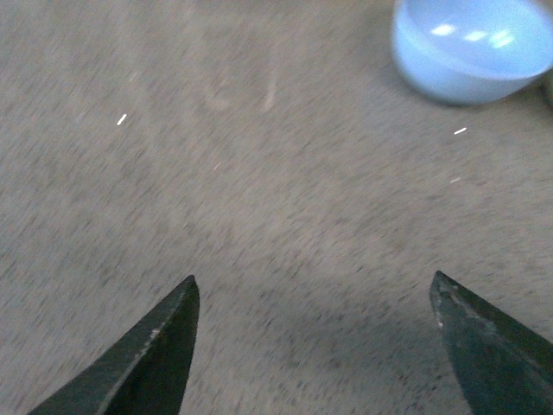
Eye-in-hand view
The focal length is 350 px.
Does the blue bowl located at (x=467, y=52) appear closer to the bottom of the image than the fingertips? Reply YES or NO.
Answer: NO
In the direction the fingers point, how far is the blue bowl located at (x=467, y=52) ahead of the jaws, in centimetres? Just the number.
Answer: 29.5
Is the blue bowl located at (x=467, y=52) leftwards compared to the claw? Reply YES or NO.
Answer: NO
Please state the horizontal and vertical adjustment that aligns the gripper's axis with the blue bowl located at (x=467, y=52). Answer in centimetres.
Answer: right: 18.2, up: 3.7
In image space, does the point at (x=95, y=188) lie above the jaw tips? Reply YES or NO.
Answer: YES
